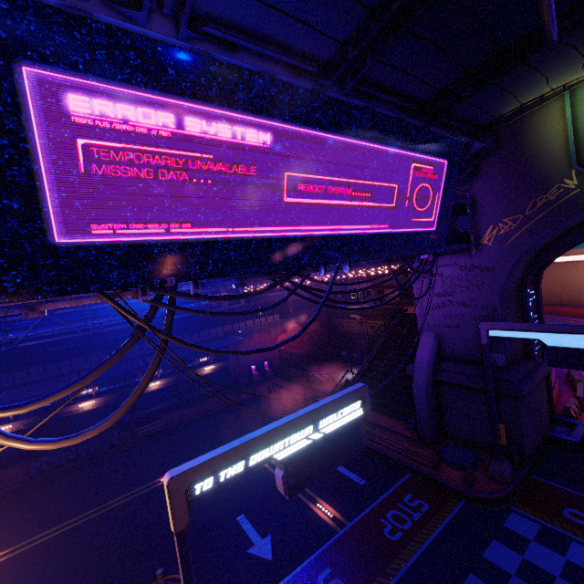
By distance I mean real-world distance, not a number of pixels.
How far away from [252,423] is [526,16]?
2453cm

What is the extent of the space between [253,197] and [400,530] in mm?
13852

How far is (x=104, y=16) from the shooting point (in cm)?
478

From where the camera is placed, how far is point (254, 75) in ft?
20.1

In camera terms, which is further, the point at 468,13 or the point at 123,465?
the point at 123,465

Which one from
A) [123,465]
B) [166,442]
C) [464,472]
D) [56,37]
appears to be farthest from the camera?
[166,442]

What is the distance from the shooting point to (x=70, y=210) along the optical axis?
16.3 feet

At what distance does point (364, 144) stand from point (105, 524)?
2026cm

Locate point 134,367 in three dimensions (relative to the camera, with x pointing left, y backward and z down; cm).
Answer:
(1180, -2189, 564)

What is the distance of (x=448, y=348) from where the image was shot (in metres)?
16.9

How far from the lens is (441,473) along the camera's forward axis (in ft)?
47.0

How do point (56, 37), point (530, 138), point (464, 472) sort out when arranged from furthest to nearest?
point (464, 472), point (530, 138), point (56, 37)

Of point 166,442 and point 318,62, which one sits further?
point 166,442

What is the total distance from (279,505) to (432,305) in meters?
13.4

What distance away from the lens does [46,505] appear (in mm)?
16406

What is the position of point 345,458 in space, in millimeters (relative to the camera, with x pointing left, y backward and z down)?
(-1369, -7488, 4271)

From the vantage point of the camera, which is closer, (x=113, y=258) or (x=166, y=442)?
(x=113, y=258)

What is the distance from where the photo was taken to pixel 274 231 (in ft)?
24.3

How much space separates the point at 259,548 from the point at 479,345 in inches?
554

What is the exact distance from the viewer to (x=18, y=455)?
21656 millimetres

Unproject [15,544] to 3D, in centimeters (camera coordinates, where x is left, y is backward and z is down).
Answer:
(1318, -1394, 1204)

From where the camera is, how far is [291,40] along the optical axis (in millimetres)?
6352

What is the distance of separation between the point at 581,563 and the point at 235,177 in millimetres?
16086
